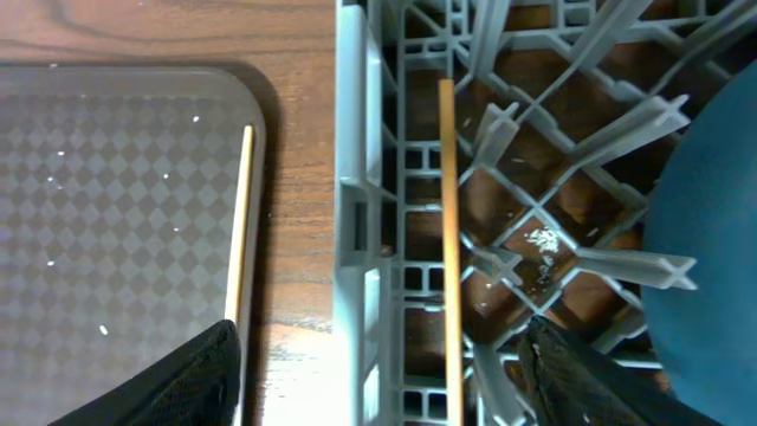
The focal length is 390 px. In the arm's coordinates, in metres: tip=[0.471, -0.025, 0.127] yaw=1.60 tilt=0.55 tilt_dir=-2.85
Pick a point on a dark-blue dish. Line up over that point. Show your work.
Dark-blue dish: pixel (710, 237)
Where the gripper would land: (411, 296)
Error right in the picture ~ 0.105 m
Error up in the picture ~ 0.030 m
Picture right, in the arm's axes = (cos(yaw), sin(yaw)) = (cos(1.60), sin(1.60)) = (-0.029, 1.000)
Picture up, in the arm's axes = (-sin(yaw), cos(yaw)) = (-1.000, -0.029)
Move = error right * picture right + error up * picture up = 0.105 * (-0.029, 1.000) + 0.030 * (-1.000, -0.029) = (-0.033, 0.104) m
Goal = tip + move = (0.471, -0.025) + (-0.033, 0.104) = (0.438, 0.079) m
Length of the move = sqrt((-0.033)**2 + 0.104**2) = 0.109 m
Lined up to begin with (within 0.02 m)? 0.109 >= 0.02, so no
